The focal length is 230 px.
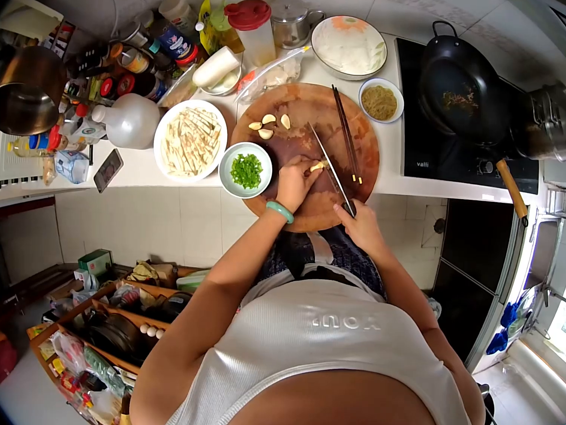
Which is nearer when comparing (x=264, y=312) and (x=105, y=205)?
(x=264, y=312)

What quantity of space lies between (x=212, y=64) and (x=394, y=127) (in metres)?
0.511

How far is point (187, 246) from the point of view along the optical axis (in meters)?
1.495

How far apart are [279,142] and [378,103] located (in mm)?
283

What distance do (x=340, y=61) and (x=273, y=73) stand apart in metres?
0.190

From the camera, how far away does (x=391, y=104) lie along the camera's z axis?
20.39 inches

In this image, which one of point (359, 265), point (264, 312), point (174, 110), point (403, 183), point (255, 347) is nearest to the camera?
point (255, 347)

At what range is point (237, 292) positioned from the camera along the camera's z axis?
38.3 centimetres

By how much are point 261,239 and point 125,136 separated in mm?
431

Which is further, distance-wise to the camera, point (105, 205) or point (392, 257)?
point (105, 205)

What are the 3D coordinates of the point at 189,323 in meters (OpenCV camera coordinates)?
(-0.121, 0.142, 0.255)

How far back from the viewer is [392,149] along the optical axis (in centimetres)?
57.6

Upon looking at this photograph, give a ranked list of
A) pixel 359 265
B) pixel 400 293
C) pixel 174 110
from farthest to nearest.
pixel 174 110
pixel 359 265
pixel 400 293

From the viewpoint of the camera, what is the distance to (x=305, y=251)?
464 millimetres

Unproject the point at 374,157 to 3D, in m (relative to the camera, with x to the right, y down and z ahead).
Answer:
(0.227, -0.137, 0.531)

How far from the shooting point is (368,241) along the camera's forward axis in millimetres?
408

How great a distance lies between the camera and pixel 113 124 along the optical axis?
0.425 meters

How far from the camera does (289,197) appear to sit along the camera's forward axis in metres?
0.472

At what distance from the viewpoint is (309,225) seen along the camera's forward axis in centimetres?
56.4

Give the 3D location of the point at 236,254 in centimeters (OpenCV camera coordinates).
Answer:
(-8.3, 7.4, 40.3)

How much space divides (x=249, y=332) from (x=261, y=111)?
0.484m

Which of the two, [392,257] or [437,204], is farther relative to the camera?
[437,204]

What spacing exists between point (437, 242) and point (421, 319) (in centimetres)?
143.3
